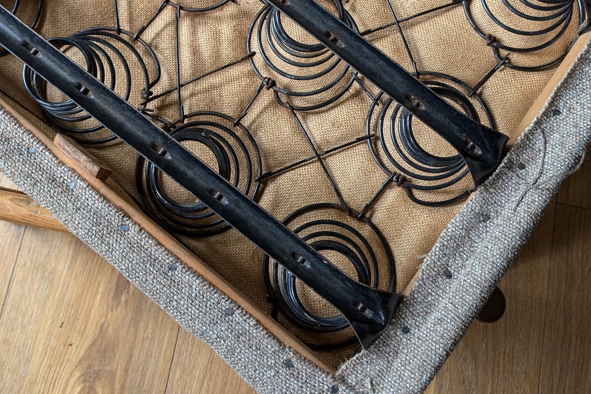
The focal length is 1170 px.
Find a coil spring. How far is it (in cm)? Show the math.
Pixel: (349, 253)
Endpoints: (302, 339), (354, 217)
Size in the image = √((354 − 302)² + (339 − 217)²) = 133 px
True size ≈ 10.8 cm
Distance from the camera = focal length × true size / size in the image = 1170 × 10.8 / 133 = 95.0 cm
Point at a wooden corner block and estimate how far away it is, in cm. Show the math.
Pixel: (81, 159)
Endpoints: (56, 137), (106, 178)
Size in the image = √((106 − 56)² + (178 − 137)²) = 65 px
True size ≈ 5.2 cm
Distance from the camera = focal length × true size / size in the image = 1170 × 5.2 / 65 = 93.6 cm
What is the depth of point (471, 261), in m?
0.899
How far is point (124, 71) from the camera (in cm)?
100.5
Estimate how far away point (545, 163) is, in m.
0.914
